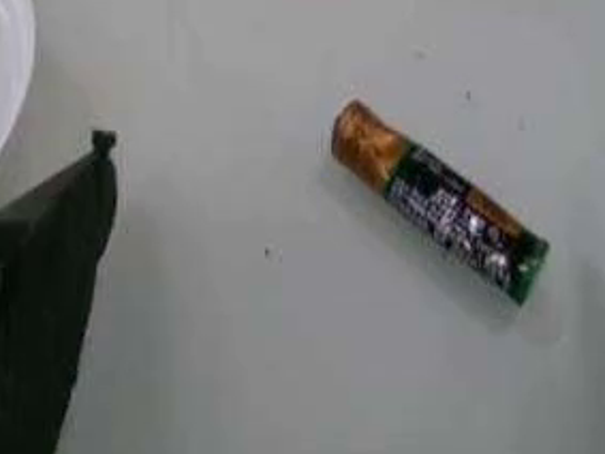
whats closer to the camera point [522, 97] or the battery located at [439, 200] the battery located at [439, 200]
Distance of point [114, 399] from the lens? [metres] ~0.115 metres
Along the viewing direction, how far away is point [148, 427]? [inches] ~4.4 inches
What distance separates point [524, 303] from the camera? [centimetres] ~13.0 centimetres
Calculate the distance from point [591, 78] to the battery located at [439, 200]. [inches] ~2.5 inches
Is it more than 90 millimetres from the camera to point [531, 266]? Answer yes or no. yes
